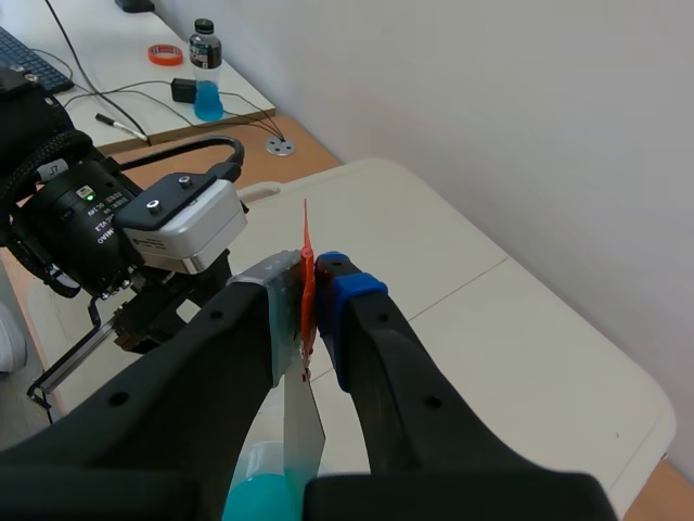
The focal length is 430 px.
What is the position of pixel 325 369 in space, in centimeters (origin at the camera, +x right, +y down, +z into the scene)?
(-2.8, 11.6, 44.2)

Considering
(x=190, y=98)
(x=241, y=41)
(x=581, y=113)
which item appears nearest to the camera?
(x=581, y=113)

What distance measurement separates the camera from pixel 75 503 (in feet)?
0.135

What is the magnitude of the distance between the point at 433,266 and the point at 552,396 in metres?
0.210

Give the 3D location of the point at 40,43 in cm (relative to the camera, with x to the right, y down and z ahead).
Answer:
(-85.4, -58.6, 114.5)

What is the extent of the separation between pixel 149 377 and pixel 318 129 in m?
1.082

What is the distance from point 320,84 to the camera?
3.329ft

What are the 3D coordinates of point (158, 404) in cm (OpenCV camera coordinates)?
(-3.0, 2.2, 6.4)

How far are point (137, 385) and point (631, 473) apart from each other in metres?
0.524

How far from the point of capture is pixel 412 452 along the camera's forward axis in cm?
5.7

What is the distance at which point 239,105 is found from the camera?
114.1 centimetres

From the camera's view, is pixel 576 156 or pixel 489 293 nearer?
pixel 489 293

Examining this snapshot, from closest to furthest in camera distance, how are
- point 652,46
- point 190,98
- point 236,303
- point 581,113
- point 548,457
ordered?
1. point 236,303
2. point 548,457
3. point 652,46
4. point 581,113
5. point 190,98

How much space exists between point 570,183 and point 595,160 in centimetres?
5.2

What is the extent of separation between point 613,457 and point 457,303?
0.752 ft

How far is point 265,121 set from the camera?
1.138 meters

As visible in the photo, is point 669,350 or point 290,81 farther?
point 290,81

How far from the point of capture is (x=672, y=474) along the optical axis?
669mm

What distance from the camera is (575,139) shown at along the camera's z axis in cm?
61.4

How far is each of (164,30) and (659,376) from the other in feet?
5.190

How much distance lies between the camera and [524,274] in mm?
596

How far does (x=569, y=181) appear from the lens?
0.644 meters

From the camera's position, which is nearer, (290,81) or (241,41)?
(290,81)
